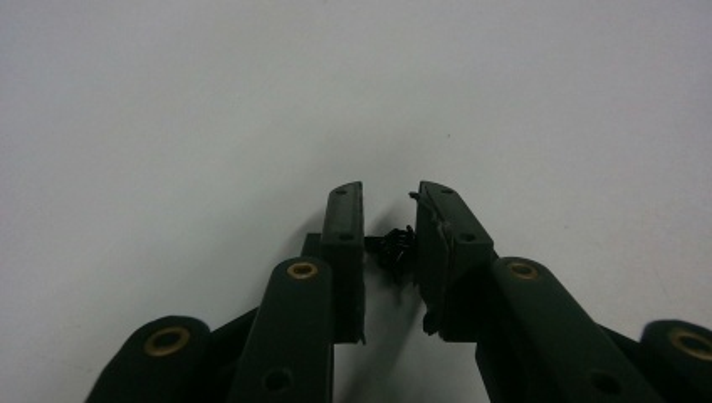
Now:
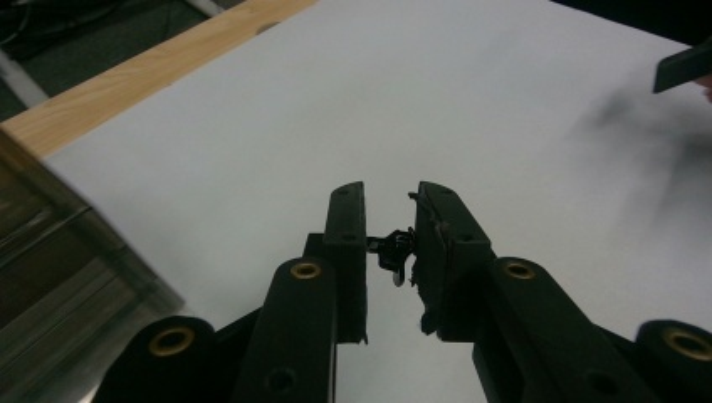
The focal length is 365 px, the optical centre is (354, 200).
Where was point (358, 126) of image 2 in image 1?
[311, 60]
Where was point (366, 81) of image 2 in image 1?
out of view
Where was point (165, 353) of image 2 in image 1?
on the gripper
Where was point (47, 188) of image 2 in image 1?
out of view
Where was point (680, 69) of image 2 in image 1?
moved
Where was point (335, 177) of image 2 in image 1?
[249, 170]
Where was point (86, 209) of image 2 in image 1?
moved
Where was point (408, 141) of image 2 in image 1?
[414, 88]
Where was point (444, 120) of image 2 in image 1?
[485, 43]
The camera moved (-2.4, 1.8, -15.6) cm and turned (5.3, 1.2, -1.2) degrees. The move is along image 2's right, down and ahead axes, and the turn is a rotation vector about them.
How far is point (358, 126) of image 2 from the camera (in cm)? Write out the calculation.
In image 1: (311, 60)
Lens distortion: small
With the camera's turn undone = (311, 60) rotated by (-5.3, -1.2, 1.2) degrees = (307, 96)
Shift in x = 307 − 358 = -51 px
Pixels from centre = 307 − 354 = -47 px
Depth = (focal length × move right − pixels from centre × move ahead) / shift = (365 × (-2.4) − (-47) × (-15.6)) / (-51) = (-876 − 733.2) / (-51) = -1609.2 / (-51) = 31.6 cm
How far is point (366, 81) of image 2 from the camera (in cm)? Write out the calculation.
In image 1: out of view, so can't triangulate
Depth by eye ≈ 35.0 cm
